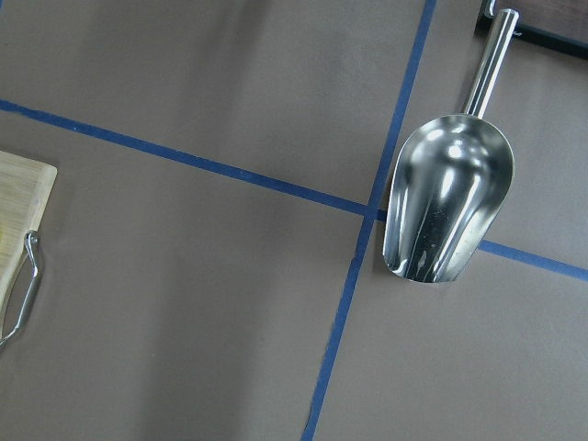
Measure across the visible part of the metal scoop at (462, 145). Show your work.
Real span ≈ 8.3 cm
Edges: (421, 127), (513, 168)
Span in pixels = sqrt((513 - 421)^2 + (168 - 127)^2) = 101 px
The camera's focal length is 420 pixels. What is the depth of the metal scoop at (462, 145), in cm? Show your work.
Depth = focal length * real span / span in pixels = 420 * 8.3 / 101 = 34.5 cm
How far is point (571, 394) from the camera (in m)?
0.38
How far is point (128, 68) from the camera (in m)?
0.40
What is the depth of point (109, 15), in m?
0.41
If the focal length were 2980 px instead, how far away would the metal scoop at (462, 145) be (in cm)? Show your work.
Depth = focal length * real span / span in pixels = 2980 * 8.3 / 101 = 244.9 cm
